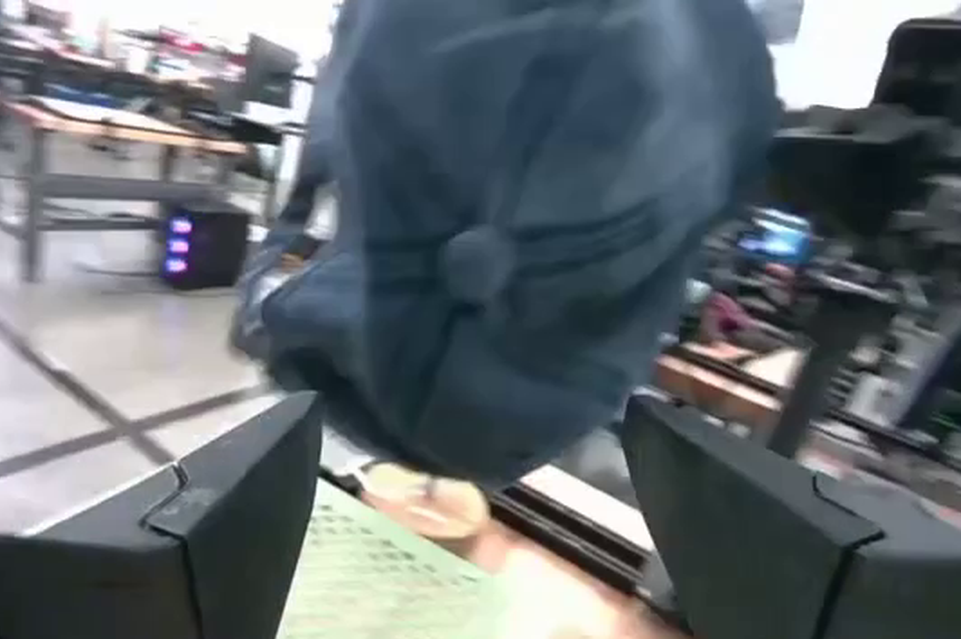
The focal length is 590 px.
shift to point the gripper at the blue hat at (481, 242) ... Right by 4 mm, up by 27 mm.
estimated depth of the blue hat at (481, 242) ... 140 mm.
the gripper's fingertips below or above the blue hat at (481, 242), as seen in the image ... Below.
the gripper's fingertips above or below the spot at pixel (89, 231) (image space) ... Below.
